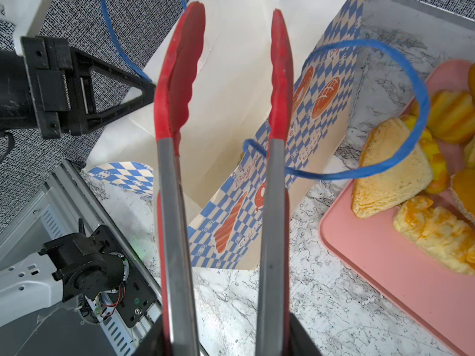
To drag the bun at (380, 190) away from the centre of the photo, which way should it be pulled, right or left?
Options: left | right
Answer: right
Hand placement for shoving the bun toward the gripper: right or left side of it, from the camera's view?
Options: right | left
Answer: right
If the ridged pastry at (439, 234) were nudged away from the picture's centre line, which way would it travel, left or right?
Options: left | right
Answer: right
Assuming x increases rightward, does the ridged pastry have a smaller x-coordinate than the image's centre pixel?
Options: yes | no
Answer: no
